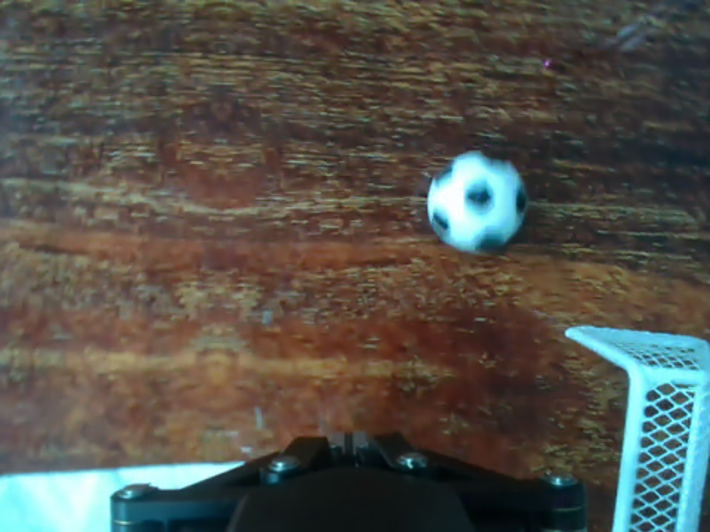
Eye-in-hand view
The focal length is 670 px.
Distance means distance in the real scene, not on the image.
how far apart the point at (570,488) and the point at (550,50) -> I get 190 mm.
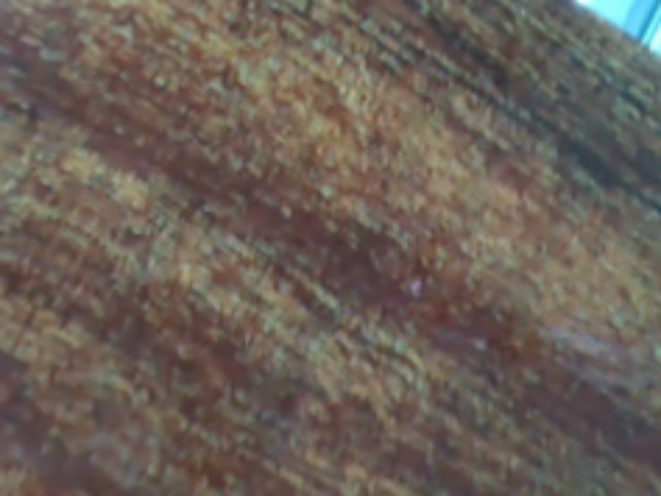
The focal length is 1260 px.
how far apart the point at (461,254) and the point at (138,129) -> I get 81 mm.
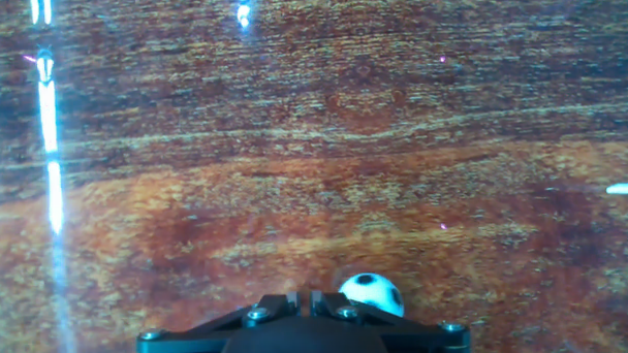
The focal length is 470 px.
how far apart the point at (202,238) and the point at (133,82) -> I get 97 mm.
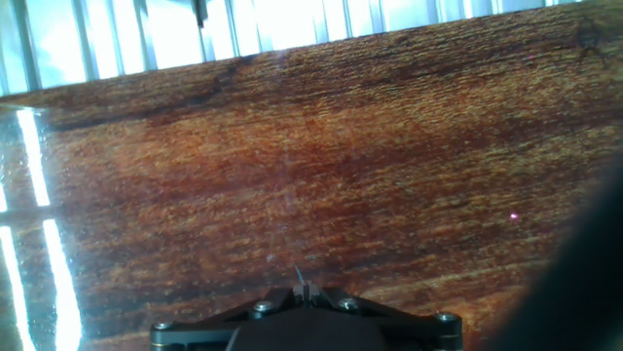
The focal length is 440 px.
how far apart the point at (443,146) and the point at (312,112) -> I get 94 mm.
